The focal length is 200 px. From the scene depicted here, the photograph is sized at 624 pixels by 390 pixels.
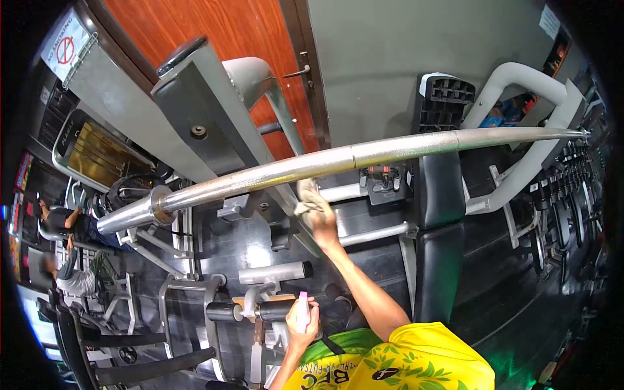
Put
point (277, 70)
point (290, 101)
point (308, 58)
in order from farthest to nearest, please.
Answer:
1. point (290, 101)
2. point (277, 70)
3. point (308, 58)

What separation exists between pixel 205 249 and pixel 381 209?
1497 millimetres

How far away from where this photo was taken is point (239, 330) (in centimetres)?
124.7

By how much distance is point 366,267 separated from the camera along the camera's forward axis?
1.278 m

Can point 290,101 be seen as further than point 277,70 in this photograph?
Yes

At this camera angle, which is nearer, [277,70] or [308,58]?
[308,58]

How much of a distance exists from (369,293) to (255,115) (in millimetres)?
933

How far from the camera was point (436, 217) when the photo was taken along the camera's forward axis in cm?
69.1

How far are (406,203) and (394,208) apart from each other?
0.095 metres

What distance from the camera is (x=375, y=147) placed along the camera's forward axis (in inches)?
8.78

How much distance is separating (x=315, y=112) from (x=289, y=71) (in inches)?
11.52

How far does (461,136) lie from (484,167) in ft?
5.807

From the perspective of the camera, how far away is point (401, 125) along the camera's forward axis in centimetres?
103.4

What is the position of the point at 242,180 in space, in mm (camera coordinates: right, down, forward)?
(-87, -25, 241)

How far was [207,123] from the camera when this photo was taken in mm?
192

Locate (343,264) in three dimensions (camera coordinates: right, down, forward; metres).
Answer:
(0.068, 0.138, 0.408)

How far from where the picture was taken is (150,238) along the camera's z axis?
3.683 feet

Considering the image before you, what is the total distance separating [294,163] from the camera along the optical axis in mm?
232

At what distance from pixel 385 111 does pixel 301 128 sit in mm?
470

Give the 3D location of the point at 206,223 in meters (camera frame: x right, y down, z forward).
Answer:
(-0.942, 0.212, 1.596)

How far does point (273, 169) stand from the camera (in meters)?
0.235

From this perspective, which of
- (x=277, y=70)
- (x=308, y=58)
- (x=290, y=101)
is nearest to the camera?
(x=308, y=58)
